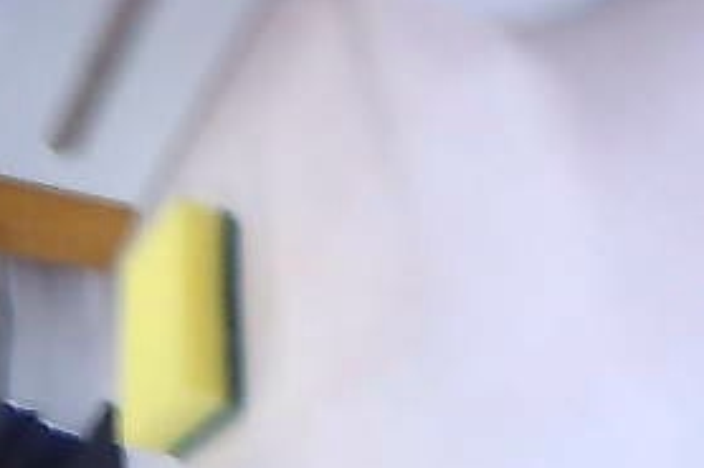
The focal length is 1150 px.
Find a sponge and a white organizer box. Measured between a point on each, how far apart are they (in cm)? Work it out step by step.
Sponge: pixel (176, 284), depth ≈ 52.1 cm
White organizer box: pixel (102, 31), depth ≈ 55.4 cm
Difference across the image ≈ 13.1 cm
Depth difference = 55.4 − 52.1 = 3.3 cm
Total distance = √(difference across the image² + depth difference²) = √(13.1² + 3.3²) = 13.5 cm
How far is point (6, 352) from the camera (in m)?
0.668
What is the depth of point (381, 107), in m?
0.435
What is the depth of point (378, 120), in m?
0.436
